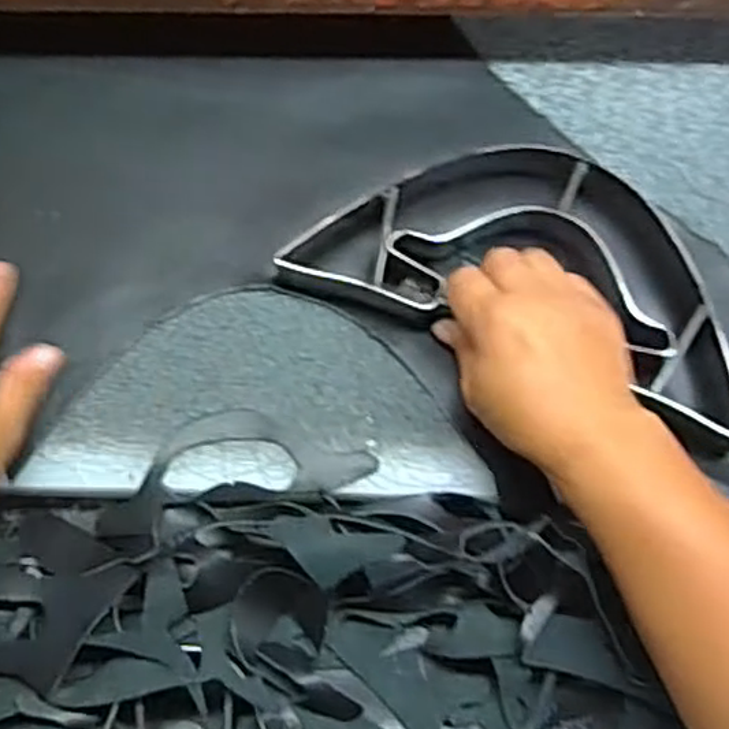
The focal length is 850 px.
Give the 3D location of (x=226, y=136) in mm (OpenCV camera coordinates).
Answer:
(-87, -139, 552)

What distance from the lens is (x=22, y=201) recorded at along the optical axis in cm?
52.3

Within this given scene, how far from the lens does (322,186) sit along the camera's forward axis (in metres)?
0.534

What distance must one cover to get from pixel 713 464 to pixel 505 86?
0.855 feet

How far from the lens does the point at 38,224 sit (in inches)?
20.44

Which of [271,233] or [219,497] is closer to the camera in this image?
[219,497]

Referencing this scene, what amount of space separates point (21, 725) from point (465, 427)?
29.6 centimetres

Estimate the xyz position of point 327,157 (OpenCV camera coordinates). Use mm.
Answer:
(-23, -124, 545)

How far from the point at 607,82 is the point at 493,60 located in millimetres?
72

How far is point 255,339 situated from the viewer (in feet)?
1.644

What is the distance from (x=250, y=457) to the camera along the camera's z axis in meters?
0.480

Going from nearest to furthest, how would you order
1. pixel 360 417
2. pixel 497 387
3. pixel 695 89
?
pixel 497 387 < pixel 360 417 < pixel 695 89

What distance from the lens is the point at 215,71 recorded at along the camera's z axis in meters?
0.578

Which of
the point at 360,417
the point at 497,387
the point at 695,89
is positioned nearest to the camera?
the point at 497,387

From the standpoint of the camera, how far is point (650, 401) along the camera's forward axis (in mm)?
475

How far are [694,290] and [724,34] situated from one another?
0.177m

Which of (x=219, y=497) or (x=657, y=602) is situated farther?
(x=219, y=497)

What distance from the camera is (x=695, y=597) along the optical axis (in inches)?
14.82

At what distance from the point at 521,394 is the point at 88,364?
24.7cm

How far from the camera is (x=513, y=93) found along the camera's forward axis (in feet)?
1.817

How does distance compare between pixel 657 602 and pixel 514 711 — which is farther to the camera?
pixel 514 711

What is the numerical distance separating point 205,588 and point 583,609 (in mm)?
206

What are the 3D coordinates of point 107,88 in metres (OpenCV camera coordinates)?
(-0.164, -0.172, 0.566)
